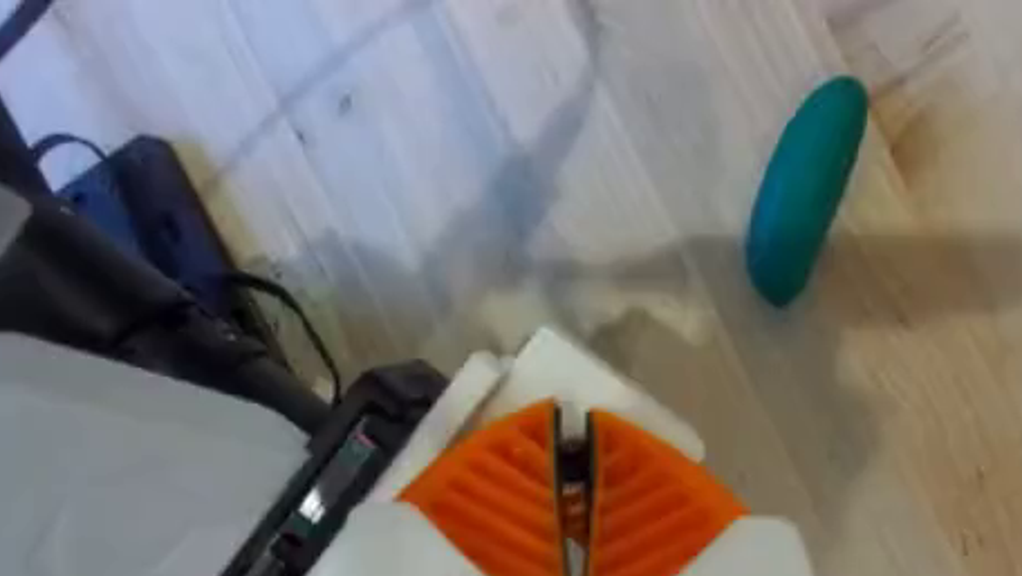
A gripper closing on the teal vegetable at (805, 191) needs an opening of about 3 cm.
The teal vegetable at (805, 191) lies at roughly 32 cm from the camera.
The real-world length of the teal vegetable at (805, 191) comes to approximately 9 cm.
